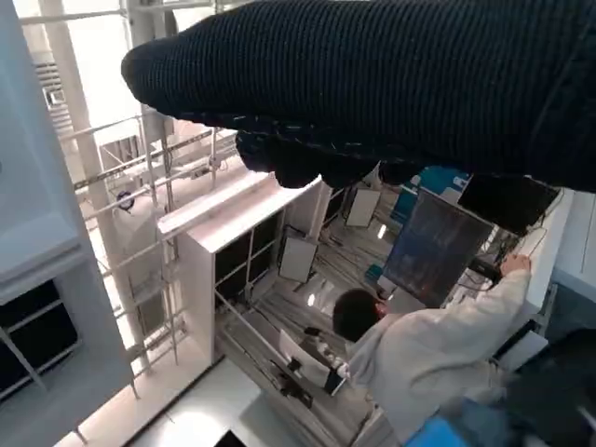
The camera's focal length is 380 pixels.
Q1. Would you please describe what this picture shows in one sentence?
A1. A tilted view of an indoor workspace shows someone in a light-coloured top near a dark screen, with white furniture and metal bars around them and a large black ribbed shape across the top.

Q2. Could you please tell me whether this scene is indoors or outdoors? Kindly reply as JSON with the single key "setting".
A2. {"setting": "indoors"}

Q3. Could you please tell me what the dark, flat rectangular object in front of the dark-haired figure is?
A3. A monitor

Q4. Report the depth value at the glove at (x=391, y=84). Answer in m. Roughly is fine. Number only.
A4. 0.06

